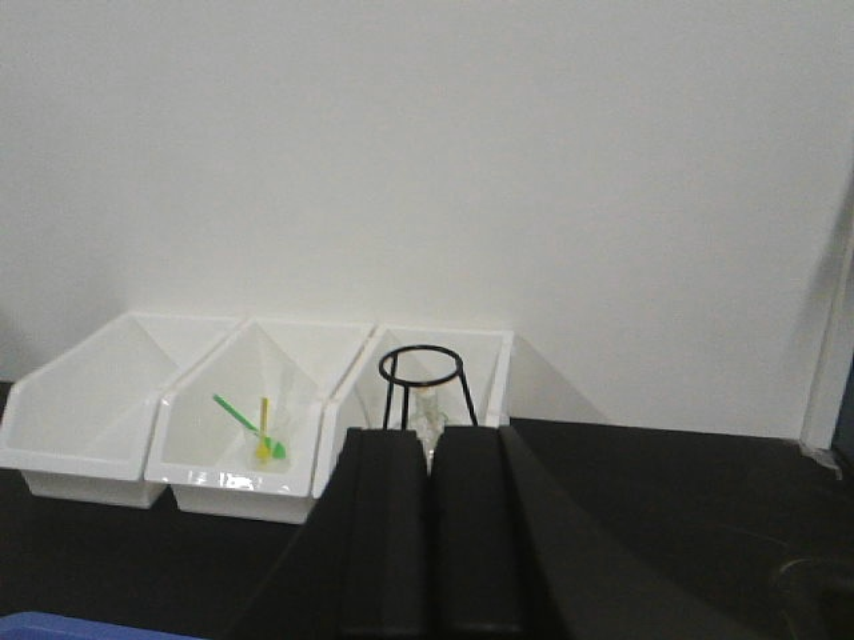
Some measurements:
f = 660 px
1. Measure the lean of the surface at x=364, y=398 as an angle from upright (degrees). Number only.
1
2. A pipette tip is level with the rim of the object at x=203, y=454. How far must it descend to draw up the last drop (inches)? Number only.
4.0
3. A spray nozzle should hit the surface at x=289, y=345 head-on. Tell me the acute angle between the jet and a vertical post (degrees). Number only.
85
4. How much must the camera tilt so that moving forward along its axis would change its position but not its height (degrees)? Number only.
24
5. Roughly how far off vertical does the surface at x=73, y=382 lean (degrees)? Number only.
4
